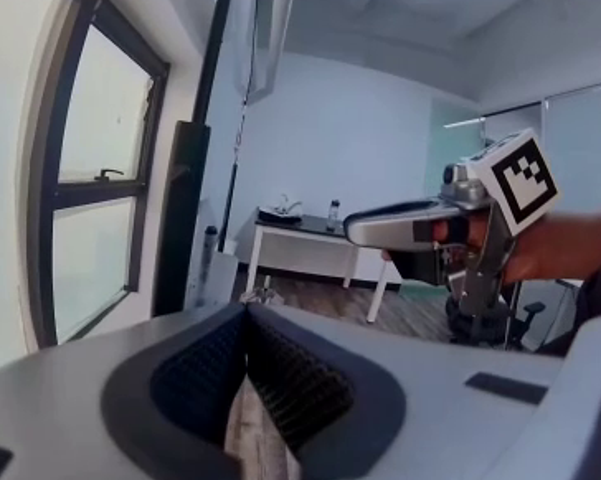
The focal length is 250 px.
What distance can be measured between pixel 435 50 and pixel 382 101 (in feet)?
3.779

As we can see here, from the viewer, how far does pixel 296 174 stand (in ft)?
8.248

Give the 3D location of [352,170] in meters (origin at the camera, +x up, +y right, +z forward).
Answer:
(0.720, 0.571, 2.628)

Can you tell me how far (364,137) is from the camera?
2575 millimetres

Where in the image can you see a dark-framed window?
(94, 195)

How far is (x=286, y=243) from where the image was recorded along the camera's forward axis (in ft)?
9.168

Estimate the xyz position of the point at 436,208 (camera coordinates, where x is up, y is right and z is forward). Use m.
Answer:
(0.025, 0.127, 0.228)

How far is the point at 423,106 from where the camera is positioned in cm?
265.0

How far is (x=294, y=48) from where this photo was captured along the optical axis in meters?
2.206

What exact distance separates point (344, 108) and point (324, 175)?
2.534 feet

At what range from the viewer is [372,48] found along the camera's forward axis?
7.780ft

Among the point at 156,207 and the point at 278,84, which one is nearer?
the point at 156,207

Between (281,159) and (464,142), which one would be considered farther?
(464,142)

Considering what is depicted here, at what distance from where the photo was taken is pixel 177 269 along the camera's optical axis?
0.262 metres

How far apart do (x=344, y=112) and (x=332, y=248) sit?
4.916ft

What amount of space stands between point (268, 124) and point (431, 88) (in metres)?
2.086

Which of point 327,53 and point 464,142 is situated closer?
point 327,53

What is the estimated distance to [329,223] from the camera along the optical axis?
86.64 inches
